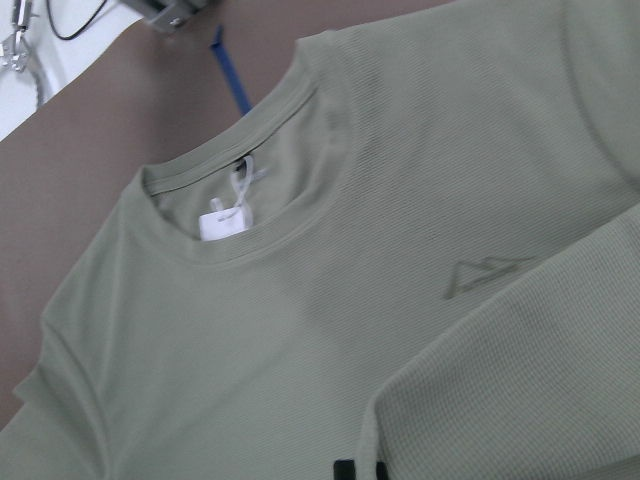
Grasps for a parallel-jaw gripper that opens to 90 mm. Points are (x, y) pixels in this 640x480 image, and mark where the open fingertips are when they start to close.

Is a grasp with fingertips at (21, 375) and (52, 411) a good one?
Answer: Yes

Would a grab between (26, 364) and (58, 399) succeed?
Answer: No

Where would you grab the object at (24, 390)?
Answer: [[32, 415], [40, 363]]

